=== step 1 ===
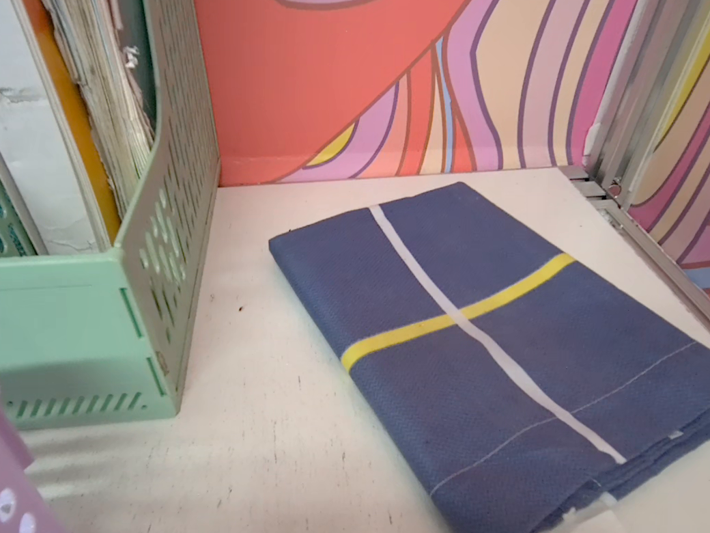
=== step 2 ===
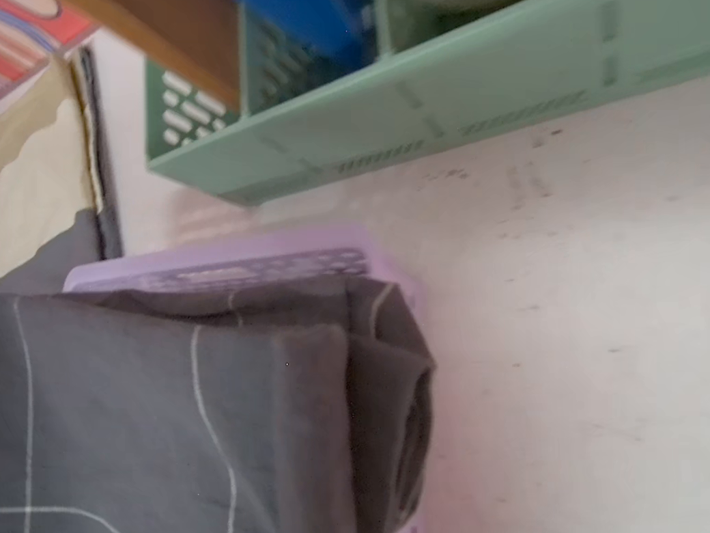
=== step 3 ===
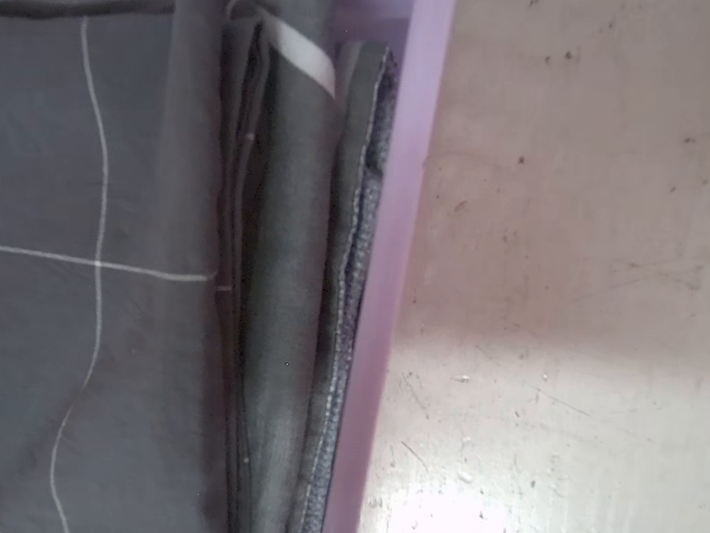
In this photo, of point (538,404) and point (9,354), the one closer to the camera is point (9,354).
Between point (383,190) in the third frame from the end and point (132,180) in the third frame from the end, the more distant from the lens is point (383,190) in the third frame from the end.
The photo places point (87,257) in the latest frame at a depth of 12.8 cm.
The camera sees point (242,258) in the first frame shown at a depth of 31.5 cm.
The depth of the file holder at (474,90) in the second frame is 23.0 cm.
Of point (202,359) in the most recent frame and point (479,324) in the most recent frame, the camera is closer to point (202,359) in the most recent frame.
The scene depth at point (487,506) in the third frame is 15.9 cm.
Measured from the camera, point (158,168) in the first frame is 23.1 cm away.
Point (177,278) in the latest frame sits 11.6 cm from the camera.
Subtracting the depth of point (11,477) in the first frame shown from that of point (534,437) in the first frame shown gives 6.1 cm.
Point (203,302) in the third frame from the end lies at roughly 27.8 cm from the camera.
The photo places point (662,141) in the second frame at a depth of 23.5 cm.
